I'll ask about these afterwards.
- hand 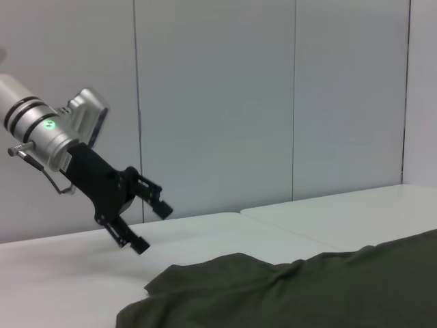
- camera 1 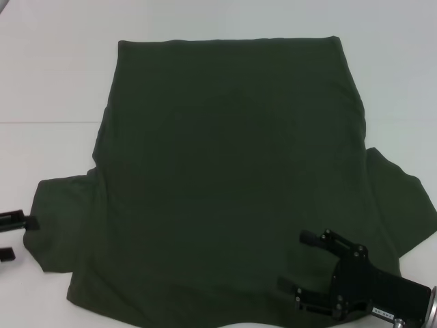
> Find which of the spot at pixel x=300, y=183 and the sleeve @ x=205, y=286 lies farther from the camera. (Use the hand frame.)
Seen from the camera, of the spot at pixel x=300, y=183 and the sleeve @ x=205, y=286 the further one is the spot at pixel x=300, y=183.
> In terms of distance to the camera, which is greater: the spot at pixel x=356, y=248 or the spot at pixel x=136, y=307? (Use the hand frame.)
Of the two, the spot at pixel x=356, y=248 and the spot at pixel x=136, y=307, the farther is the spot at pixel x=356, y=248.
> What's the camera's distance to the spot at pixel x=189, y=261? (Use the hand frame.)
The distance from the camera to the spot at pixel x=189, y=261 comes out to 62.9 cm.
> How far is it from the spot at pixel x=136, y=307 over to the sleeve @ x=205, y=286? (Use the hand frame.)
The vector from the spot at pixel x=136, y=307 to the sleeve @ x=205, y=286 has a length of 9.5 cm.
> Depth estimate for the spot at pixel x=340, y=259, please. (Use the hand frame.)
The camera is separated from the spot at pixel x=340, y=259 by 60.4 cm.
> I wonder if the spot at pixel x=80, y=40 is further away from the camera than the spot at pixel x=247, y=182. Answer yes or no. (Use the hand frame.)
no
